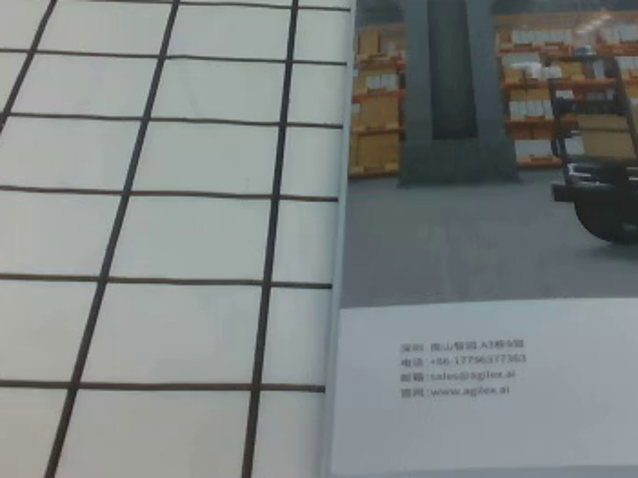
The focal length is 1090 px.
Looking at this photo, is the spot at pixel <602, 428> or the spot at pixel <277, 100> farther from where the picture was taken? The spot at pixel <277, 100>.
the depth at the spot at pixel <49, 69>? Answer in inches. Roughly 16 inches.
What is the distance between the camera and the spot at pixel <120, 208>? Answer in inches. Roughly 14 inches.
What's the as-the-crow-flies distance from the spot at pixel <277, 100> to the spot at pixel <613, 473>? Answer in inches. Roughly 7 inches.
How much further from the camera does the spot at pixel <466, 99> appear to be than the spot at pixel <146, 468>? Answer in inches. Roughly 4 inches.
